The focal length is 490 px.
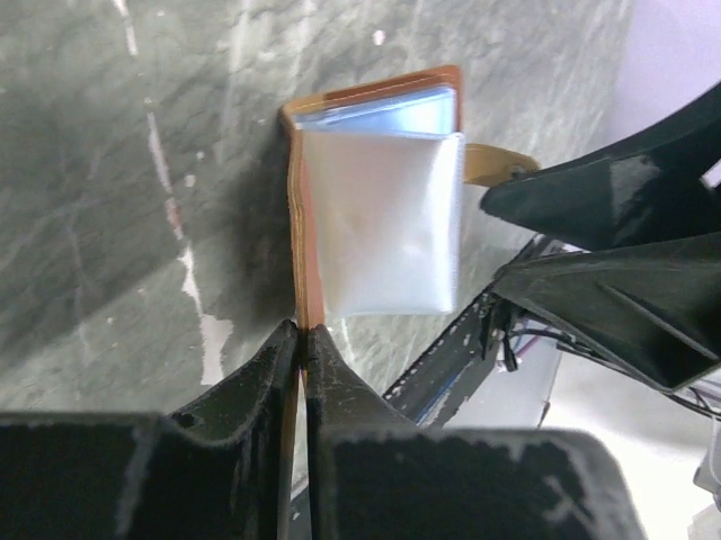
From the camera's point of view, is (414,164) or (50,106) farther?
(414,164)

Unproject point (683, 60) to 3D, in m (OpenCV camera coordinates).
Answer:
(0.379, -0.247, 0.598)

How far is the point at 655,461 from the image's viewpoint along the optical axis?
1.03m

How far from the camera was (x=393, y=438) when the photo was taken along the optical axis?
3.4 centimetres

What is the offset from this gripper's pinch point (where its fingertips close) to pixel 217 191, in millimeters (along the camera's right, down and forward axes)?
(-33, -46, 21)

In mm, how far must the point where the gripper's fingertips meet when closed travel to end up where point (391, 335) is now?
176

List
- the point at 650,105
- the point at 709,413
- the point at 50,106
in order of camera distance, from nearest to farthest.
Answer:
1. the point at 50,106
2. the point at 650,105
3. the point at 709,413

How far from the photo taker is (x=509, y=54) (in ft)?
1.08

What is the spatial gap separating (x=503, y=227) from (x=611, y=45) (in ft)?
0.85

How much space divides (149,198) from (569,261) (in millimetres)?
146

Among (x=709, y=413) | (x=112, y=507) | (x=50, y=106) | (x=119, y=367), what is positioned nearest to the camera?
(x=112, y=507)

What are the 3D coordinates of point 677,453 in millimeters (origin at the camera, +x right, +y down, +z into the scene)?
(632, 369, 1010)

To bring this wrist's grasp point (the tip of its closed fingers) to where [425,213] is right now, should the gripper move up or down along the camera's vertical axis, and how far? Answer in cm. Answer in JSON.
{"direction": "up", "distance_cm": 4.0}

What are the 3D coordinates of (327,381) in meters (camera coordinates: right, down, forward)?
(-0.007, 0.022, 0.096)

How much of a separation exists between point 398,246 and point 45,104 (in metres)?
0.12

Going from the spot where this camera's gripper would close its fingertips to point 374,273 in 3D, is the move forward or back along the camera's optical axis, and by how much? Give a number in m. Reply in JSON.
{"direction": "forward", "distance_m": 0.041}

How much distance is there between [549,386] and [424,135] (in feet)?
2.83

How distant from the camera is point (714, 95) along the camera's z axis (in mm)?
205

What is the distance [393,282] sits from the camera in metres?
0.19

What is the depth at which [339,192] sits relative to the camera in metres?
0.17

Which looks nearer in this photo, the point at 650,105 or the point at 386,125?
the point at 386,125

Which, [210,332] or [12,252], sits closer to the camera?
[12,252]

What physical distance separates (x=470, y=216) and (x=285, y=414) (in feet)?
0.94

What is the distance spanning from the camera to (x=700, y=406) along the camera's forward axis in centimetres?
75.0

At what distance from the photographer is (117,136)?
13.4cm

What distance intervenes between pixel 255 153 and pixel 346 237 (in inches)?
1.81

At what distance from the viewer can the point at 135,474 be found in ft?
0.10
